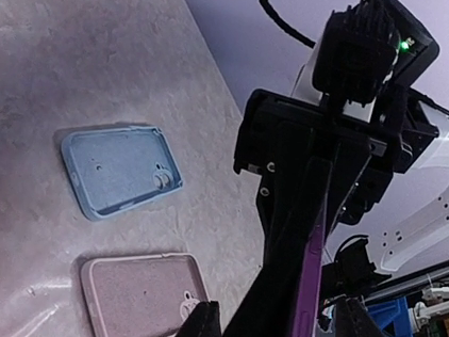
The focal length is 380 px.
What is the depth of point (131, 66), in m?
0.418
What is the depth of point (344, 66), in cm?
18.0
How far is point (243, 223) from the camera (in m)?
0.532
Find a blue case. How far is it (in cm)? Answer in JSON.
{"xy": [119, 166], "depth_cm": 33.0}
